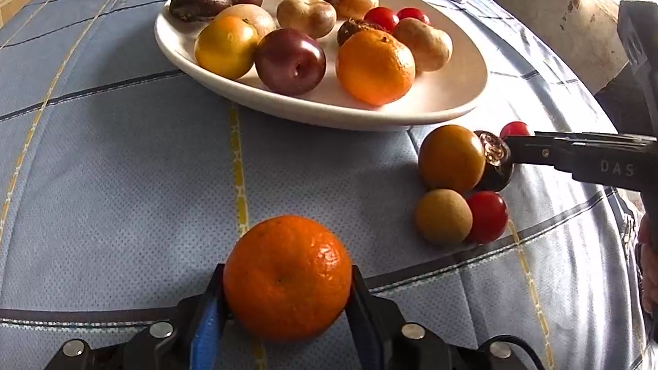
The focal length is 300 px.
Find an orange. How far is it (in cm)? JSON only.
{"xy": [286, 278], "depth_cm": 9.8}
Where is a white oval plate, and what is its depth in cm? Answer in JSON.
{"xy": [439, 96], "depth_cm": 18.3}
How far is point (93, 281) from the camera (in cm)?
11.9
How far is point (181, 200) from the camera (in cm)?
14.4
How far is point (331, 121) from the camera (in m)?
0.13
